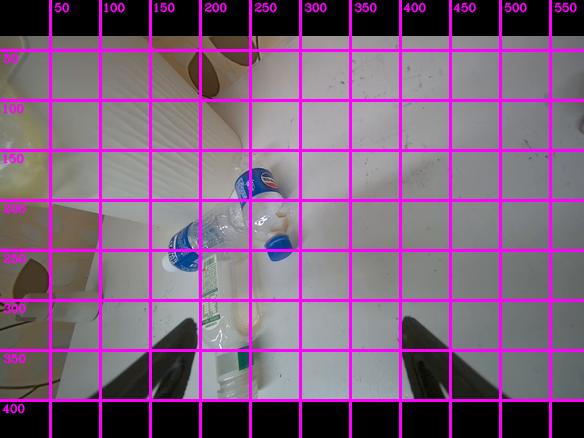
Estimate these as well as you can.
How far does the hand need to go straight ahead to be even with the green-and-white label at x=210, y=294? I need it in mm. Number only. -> 112
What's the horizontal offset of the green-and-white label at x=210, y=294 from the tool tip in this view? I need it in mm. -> 103 to the left
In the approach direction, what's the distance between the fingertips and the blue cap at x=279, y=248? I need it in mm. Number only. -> 137
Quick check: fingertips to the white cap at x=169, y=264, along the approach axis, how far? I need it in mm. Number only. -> 199
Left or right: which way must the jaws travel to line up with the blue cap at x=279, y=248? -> left
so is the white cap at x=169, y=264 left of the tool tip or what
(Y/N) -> Y
